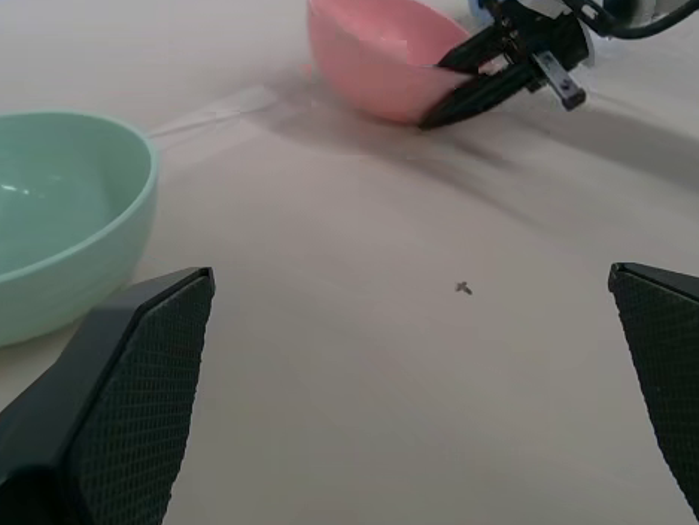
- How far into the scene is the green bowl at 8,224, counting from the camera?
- Roughly 30 centimeters from the viewpoint.
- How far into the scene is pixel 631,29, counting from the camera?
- Roughly 33 centimeters from the viewpoint.
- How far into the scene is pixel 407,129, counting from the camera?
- Roughly 40 centimeters from the viewpoint.
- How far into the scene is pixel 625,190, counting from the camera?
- Roughly 35 centimeters from the viewpoint.
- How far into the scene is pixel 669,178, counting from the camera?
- Roughly 36 centimeters from the viewpoint.
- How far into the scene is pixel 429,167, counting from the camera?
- Roughly 37 centimeters from the viewpoint.
